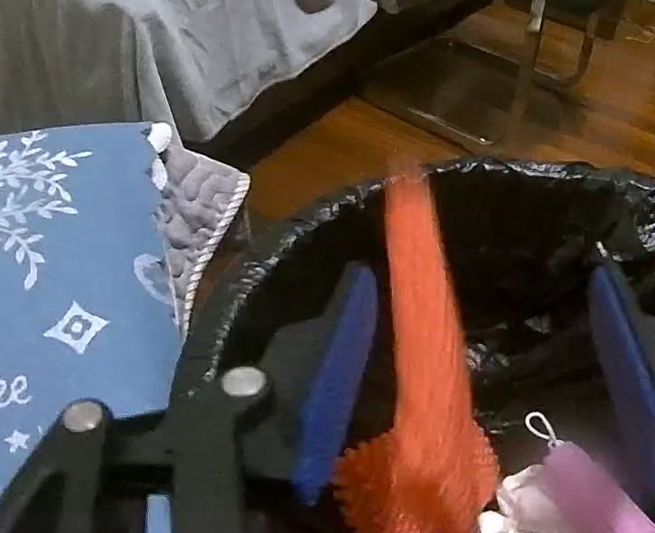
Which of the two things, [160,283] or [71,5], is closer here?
[160,283]

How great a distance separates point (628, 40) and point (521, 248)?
2141 mm

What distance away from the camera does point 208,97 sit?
34.68 inches

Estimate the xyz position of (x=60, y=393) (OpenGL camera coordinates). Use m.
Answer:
(-0.124, -0.062, -0.232)

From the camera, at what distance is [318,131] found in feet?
4.159

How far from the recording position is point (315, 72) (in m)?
1.167

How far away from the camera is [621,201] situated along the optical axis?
1.007 ft

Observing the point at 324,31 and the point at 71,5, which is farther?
the point at 324,31

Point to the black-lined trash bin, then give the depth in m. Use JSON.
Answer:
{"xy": [554, 186], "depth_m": 0.322}

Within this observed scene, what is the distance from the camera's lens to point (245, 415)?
80 mm

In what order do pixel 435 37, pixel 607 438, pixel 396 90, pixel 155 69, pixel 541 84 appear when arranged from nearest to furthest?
pixel 607 438
pixel 155 69
pixel 396 90
pixel 541 84
pixel 435 37

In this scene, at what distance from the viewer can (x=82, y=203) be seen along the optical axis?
1.036 ft

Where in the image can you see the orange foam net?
(430, 363)

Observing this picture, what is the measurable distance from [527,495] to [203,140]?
0.741 meters

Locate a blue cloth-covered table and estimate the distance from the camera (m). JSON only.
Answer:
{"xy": [22, 273], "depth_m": 0.276}

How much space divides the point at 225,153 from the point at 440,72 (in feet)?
2.548

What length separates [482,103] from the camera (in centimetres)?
139.7

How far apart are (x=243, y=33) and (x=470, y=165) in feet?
2.297

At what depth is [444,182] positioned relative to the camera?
0.323 metres

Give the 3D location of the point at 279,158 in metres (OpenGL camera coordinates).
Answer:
(-0.106, 0.224, -1.187)
